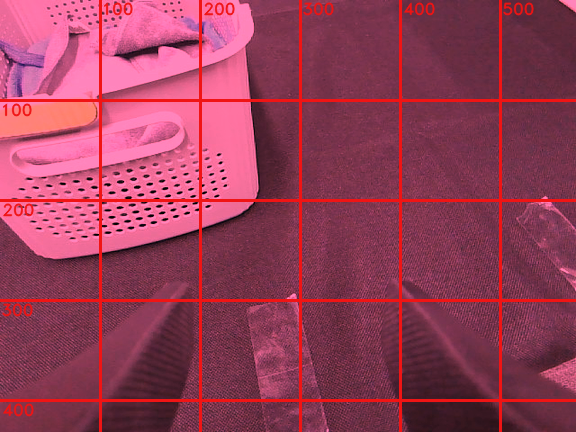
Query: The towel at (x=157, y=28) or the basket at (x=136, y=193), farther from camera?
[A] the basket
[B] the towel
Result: B
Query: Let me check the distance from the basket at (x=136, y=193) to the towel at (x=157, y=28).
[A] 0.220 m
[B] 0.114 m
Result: A
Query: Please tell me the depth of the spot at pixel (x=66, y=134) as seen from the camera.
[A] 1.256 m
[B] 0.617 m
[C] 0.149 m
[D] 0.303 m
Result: D
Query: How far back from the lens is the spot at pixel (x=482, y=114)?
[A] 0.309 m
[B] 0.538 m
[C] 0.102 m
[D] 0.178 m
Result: B
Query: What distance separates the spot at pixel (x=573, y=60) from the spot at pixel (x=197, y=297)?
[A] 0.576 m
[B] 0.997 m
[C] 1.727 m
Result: A
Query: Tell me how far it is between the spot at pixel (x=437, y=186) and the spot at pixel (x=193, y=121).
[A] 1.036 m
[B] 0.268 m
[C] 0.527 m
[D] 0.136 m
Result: B
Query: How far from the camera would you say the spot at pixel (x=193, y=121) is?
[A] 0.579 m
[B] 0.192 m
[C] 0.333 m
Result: C
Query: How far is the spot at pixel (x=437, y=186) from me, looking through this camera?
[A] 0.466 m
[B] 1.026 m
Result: A
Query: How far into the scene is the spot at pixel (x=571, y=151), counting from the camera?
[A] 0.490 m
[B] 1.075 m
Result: A
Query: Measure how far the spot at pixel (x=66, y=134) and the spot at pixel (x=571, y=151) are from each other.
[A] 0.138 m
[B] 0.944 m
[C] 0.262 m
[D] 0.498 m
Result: D
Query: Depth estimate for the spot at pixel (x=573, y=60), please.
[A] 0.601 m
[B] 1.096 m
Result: A
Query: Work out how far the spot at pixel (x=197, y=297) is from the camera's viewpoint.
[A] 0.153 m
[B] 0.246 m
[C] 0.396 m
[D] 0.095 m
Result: C
